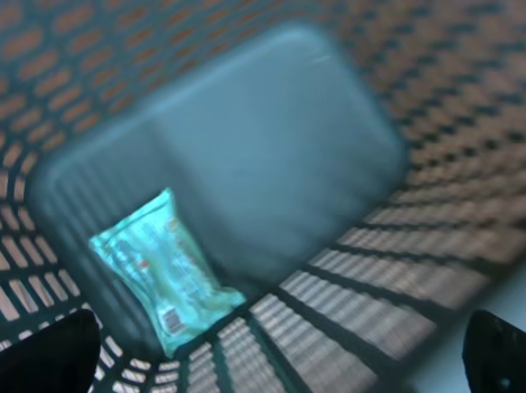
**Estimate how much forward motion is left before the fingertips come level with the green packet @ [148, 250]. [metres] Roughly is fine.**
Roughly 0.21 m

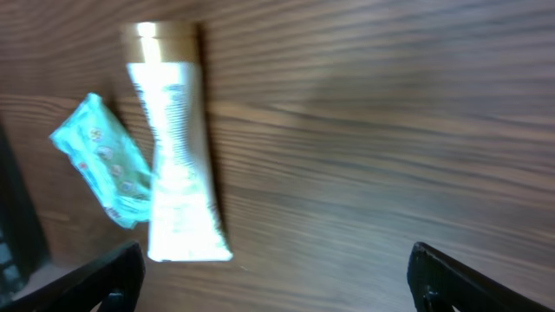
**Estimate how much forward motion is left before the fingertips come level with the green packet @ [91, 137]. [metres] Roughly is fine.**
Roughly 0.16 m

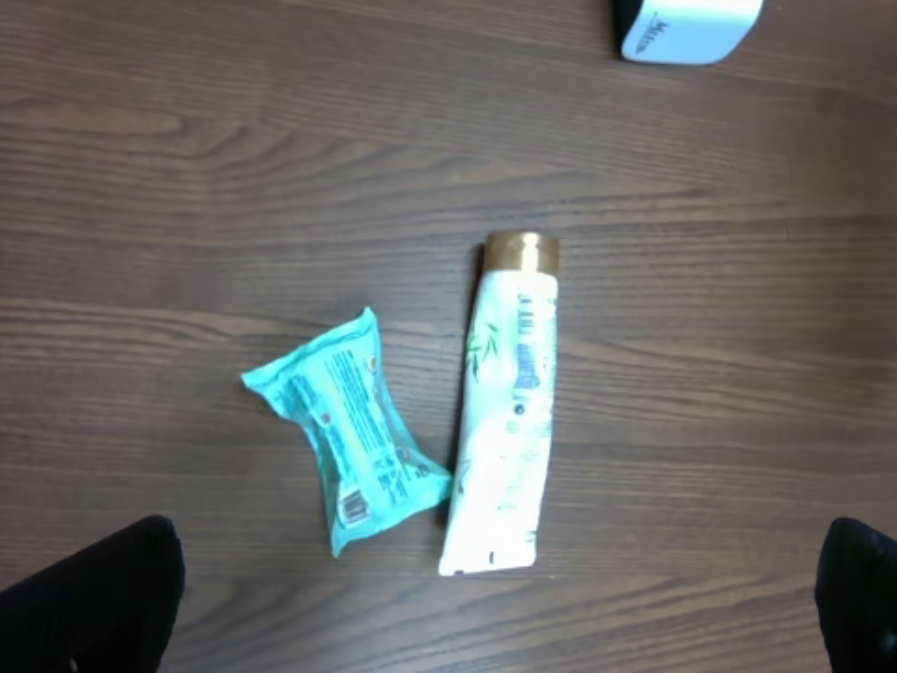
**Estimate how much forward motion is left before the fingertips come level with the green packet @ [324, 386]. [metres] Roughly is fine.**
Roughly 0.23 m

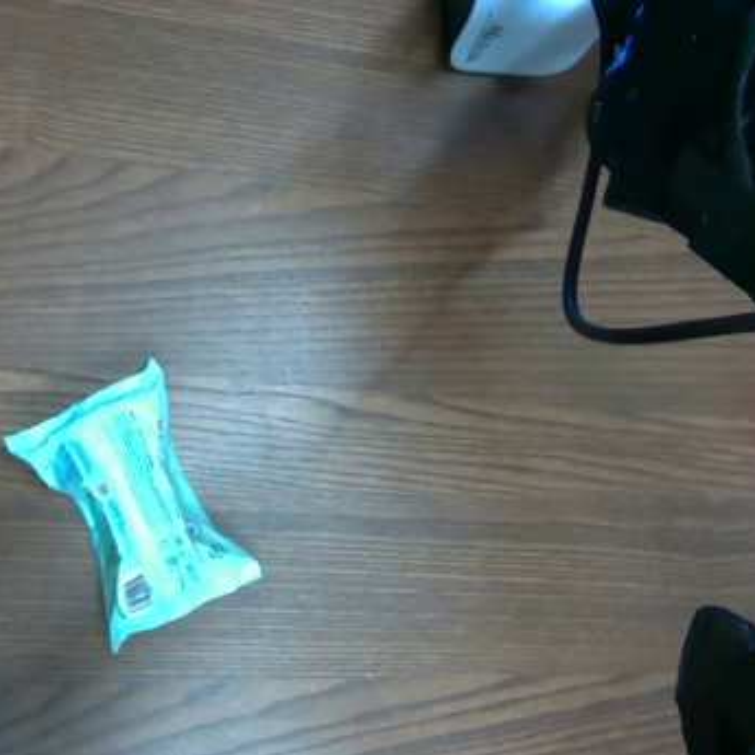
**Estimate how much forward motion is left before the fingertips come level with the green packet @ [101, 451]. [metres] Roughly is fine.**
Roughly 0.23 m

